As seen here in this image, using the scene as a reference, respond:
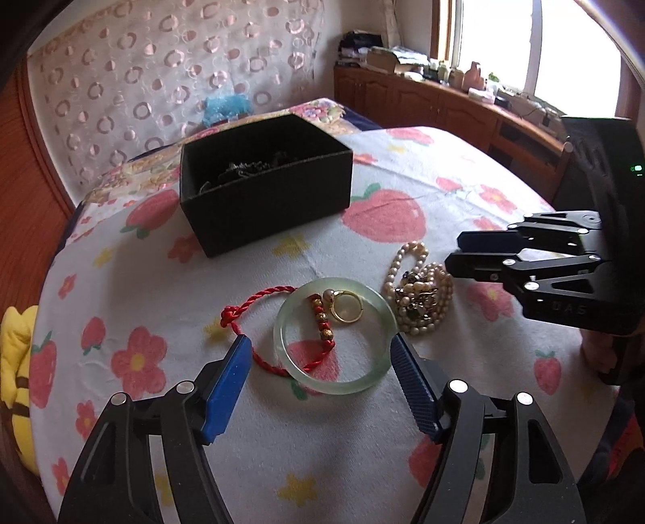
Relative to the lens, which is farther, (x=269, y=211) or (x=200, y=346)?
(x=269, y=211)

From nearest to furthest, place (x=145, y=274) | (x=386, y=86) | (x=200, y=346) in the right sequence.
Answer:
1. (x=200, y=346)
2. (x=145, y=274)
3. (x=386, y=86)

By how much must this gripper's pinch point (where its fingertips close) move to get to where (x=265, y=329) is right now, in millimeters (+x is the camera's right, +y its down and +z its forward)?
(-33, -2, 12)

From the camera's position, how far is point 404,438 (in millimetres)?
102

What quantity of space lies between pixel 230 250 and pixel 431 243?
0.16 m

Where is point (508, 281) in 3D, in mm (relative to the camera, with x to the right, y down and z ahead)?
(106, 4, 112)

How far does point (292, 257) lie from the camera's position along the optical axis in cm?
17.7

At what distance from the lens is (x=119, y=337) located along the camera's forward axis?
0.14 meters

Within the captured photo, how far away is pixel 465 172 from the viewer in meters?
0.26

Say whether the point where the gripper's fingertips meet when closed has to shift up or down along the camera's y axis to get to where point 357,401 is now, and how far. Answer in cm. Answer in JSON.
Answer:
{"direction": "down", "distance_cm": 3.2}

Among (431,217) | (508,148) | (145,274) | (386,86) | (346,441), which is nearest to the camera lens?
(346,441)

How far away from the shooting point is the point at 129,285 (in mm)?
163

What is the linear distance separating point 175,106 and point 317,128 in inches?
73.54

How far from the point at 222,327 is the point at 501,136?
4.439ft

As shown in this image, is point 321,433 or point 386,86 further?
point 386,86

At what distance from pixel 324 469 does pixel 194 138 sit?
4.482ft

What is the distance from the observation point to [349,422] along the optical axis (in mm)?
110

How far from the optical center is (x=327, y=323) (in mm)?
141

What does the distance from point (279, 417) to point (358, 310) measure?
0.08 meters

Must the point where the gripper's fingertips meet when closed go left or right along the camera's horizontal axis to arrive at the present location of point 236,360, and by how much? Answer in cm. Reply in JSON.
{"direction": "left", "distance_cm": 3.5}

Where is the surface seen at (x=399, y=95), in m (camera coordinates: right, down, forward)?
(0.502, -1.157, 1.245)

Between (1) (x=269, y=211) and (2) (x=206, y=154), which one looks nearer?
(1) (x=269, y=211)

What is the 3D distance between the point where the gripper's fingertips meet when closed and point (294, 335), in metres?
0.02

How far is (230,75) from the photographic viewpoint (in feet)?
4.34

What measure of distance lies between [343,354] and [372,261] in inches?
2.79

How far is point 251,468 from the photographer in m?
0.09

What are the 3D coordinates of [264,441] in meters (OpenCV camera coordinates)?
(-0.030, 0.086, 0.103)
